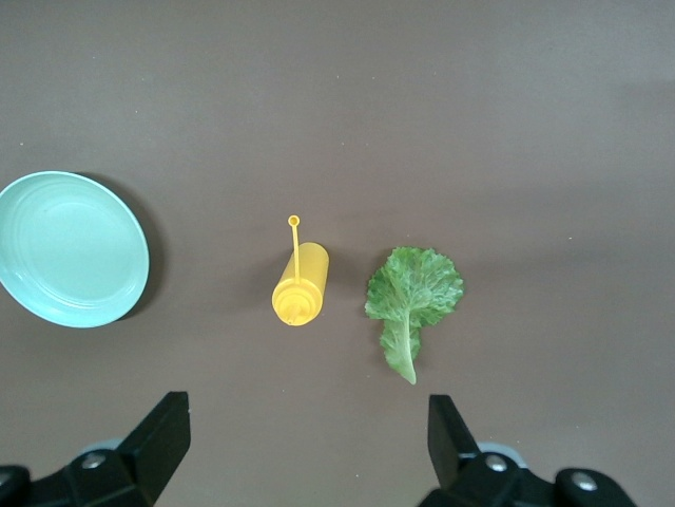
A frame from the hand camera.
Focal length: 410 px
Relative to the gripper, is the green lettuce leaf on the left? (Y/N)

N

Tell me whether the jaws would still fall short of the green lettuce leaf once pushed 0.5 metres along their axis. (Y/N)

N

